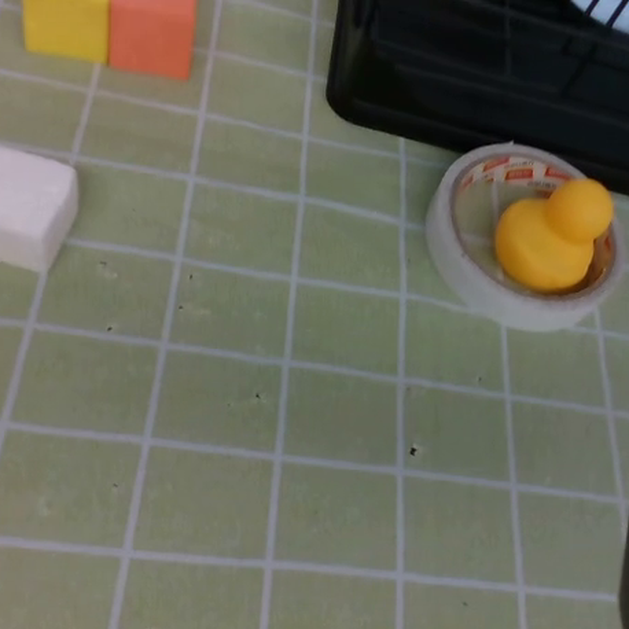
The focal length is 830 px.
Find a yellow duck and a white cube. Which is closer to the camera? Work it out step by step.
Yellow duck: pixel (544, 239), depth ≈ 39.3 cm
White cube: pixel (15, 206), depth ≈ 32.2 cm
Comparison: 32.2 < 39.3
Closer to the camera: white cube
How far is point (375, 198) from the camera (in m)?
0.414
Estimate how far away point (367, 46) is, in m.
0.409
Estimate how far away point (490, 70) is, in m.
0.434
